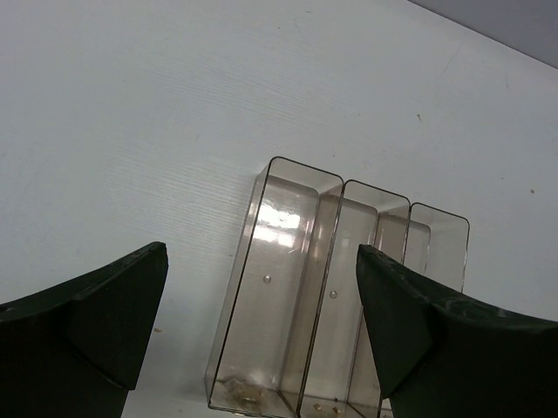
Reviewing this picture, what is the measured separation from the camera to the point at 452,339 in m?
0.069

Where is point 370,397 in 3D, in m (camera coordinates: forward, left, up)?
(0.377, -0.109, -0.206)

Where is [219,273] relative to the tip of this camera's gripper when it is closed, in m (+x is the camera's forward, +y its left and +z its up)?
(0.206, 0.050, -0.046)

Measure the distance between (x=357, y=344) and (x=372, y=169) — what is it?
20.7cm

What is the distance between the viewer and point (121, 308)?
106mm

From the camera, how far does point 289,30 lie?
0.420 metres

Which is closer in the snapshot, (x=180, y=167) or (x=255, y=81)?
(x=180, y=167)

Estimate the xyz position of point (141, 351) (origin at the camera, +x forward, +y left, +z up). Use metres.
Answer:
(0.123, 0.048, -0.051)

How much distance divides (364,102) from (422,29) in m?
0.157

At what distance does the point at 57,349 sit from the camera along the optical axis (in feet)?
0.248

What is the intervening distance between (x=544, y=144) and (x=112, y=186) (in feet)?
1.953

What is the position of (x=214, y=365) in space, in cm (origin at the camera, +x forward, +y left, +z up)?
(34.1, 5.8, -15.3)

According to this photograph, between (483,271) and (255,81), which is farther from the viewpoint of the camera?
(483,271)

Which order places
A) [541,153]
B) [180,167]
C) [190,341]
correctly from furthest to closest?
[541,153] → [180,167] → [190,341]

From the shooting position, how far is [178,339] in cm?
33.5

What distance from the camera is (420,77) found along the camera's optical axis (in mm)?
463

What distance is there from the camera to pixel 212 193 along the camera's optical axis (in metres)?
0.366

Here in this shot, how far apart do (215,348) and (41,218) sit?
209 mm

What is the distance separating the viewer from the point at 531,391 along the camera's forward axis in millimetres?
53

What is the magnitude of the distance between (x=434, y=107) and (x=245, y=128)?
266mm

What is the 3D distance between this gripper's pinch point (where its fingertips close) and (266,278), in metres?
0.224

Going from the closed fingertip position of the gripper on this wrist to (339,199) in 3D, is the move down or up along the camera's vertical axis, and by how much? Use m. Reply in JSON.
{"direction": "up", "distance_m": 0.029}

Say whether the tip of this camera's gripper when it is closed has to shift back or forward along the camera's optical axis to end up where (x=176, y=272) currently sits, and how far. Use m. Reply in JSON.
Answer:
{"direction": "forward", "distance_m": 0.195}

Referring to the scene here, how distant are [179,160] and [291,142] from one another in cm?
12.9

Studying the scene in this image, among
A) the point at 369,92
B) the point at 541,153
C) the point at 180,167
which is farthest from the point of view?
the point at 541,153

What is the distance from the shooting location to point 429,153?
448 millimetres
